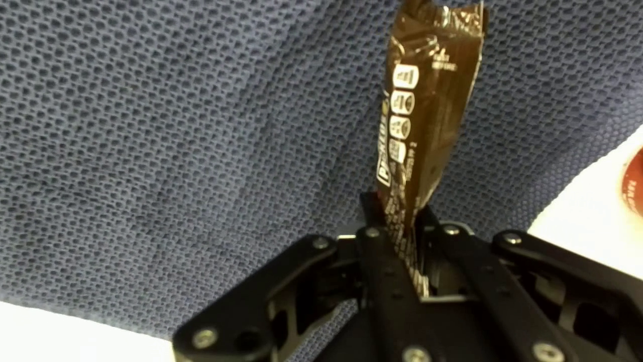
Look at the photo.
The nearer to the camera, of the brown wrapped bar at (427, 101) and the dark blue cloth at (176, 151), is the brown wrapped bar.
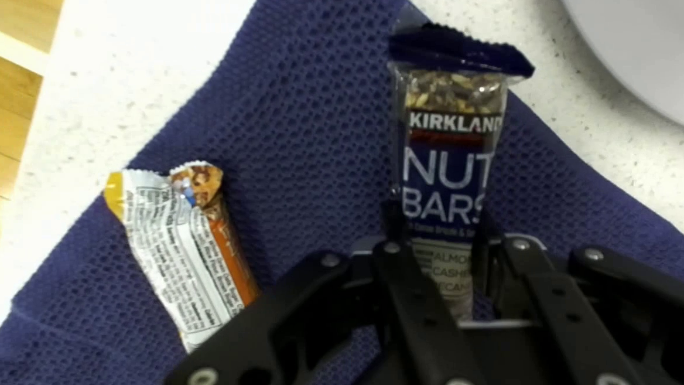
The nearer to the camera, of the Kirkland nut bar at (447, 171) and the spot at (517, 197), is the Kirkland nut bar at (447, 171).
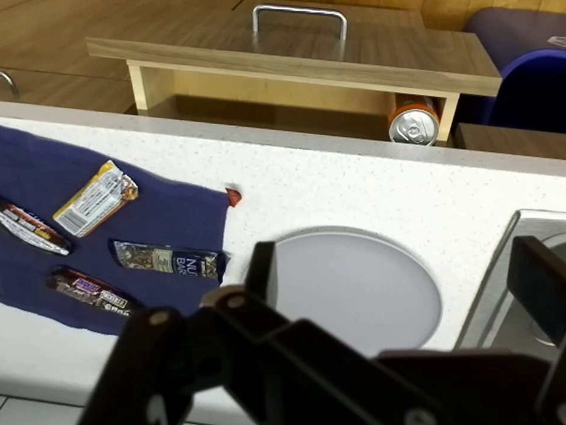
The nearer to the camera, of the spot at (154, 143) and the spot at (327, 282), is the spot at (154, 143).
